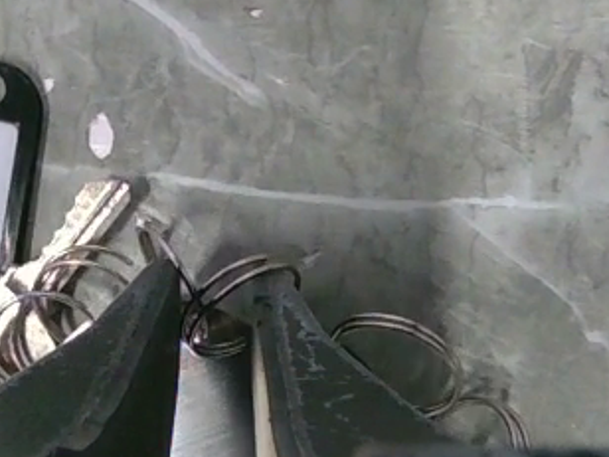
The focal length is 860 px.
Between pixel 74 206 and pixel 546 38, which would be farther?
pixel 74 206

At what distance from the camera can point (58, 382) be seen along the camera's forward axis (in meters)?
0.090

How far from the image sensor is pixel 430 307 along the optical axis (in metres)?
0.150

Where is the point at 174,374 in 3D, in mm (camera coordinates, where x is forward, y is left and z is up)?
(138, 21, -23)

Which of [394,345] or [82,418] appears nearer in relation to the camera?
[82,418]

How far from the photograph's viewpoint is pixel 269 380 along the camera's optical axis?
0.308 ft

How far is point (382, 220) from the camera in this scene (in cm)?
15.0

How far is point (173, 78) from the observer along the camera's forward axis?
6.21 inches

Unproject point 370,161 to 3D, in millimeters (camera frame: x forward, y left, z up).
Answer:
(150, -11, 12)

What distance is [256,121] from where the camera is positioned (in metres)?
0.155

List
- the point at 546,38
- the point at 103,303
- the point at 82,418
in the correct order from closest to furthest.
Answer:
the point at 82,418 < the point at 546,38 < the point at 103,303

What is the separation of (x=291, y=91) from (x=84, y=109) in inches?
1.63

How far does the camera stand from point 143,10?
158 mm

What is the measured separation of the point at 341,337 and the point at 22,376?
71mm

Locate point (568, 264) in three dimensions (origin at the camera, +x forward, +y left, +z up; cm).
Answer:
(14.4, -4.3, -0.6)

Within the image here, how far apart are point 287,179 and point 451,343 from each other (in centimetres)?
4.0

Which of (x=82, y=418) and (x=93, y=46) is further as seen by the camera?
(x=93, y=46)

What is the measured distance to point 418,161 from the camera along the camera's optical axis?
14.8 cm

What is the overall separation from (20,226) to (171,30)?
4.9 cm

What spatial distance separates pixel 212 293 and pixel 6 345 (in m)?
0.045

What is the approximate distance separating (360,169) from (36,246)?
0.066 metres

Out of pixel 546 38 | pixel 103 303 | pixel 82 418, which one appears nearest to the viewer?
pixel 82 418

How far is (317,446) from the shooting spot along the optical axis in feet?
0.247
